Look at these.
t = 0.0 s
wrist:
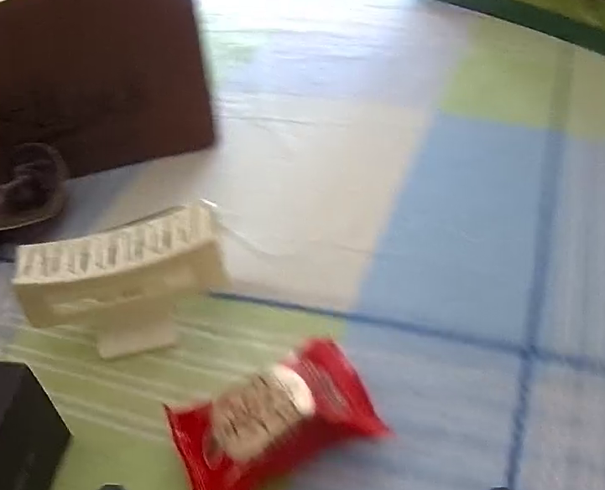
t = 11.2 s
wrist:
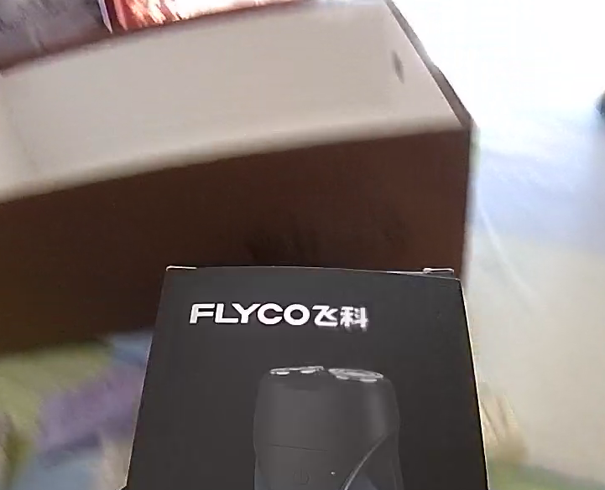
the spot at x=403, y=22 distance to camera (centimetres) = 42.4
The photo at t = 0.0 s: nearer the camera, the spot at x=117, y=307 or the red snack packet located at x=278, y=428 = red snack packet located at x=278, y=428
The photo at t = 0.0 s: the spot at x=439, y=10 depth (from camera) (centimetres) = 50.8
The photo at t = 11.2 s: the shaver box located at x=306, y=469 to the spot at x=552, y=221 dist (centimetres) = 35.7
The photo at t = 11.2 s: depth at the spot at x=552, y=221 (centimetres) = 41.5
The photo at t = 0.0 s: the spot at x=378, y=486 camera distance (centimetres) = 20.1
